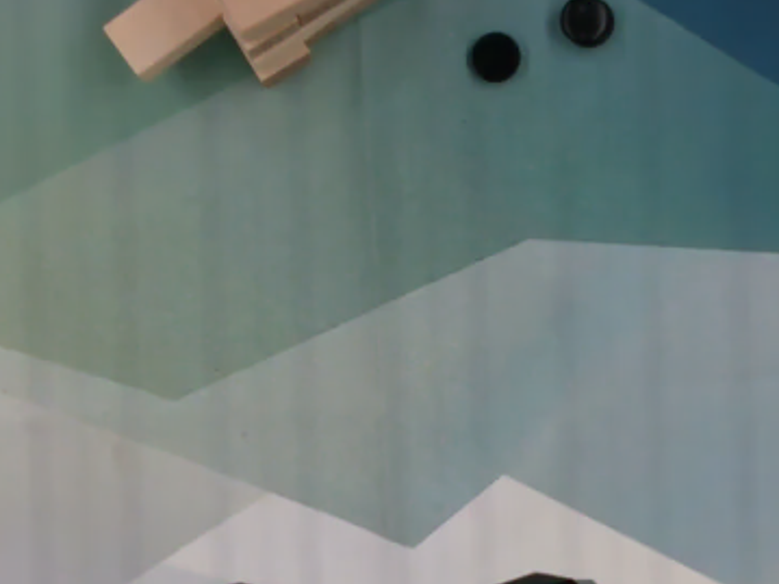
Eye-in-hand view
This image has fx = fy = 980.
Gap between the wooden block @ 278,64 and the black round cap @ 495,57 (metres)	0.07 m
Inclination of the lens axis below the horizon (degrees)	89°
